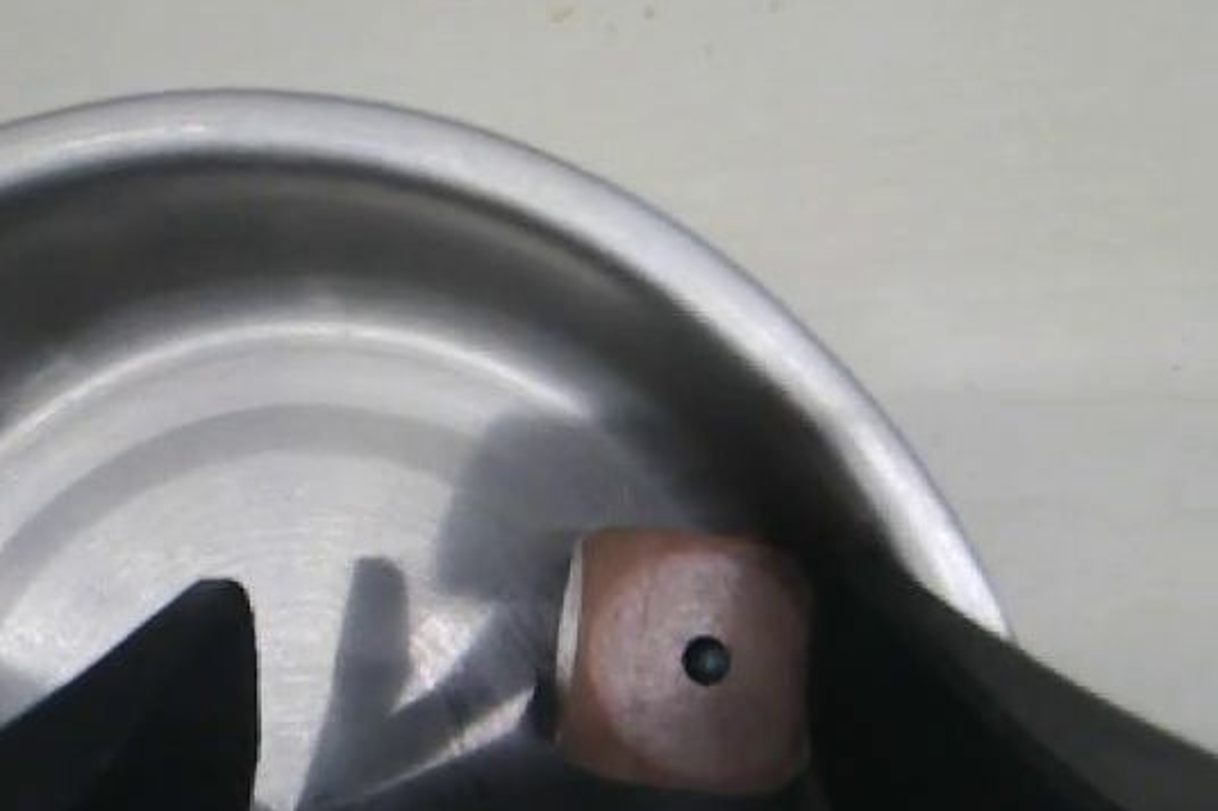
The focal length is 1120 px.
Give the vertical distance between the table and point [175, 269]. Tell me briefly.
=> Its height is 1.9 cm.
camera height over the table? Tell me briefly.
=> The camera is at 16.8 cm.
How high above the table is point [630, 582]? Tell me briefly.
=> It's 3.1 cm up.
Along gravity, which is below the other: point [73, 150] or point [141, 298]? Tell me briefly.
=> Point [141, 298] is lower.
